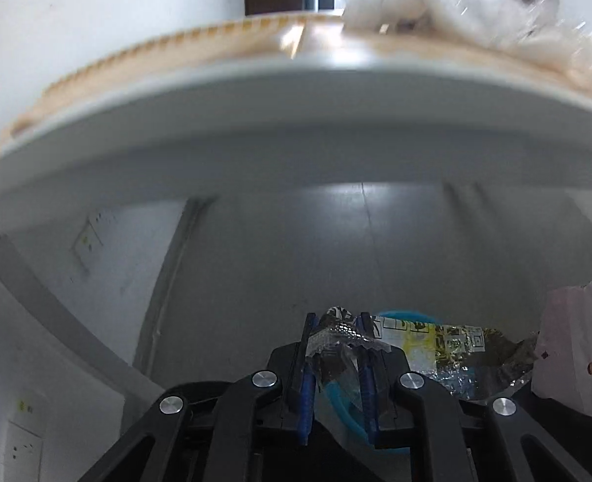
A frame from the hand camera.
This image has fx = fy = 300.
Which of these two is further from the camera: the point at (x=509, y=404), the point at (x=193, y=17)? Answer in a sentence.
That's the point at (x=193, y=17).
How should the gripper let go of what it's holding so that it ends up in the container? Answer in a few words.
Open the jaws over the container.
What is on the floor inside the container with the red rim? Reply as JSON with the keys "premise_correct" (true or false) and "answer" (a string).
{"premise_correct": false, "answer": "The container's rim is blue, not red, and its inside is mostly hidden by the gripper and the wrapper."}
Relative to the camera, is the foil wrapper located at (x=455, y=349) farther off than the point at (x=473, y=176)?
yes
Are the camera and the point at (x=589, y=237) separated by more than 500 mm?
yes
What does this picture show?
A black and blue gripper holds a crumpled, shiny wrapper over a blue-rimmed container on a grey floor, with the edge of a white surface across the top.
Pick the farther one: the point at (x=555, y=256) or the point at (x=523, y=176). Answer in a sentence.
The point at (x=555, y=256) is further away.
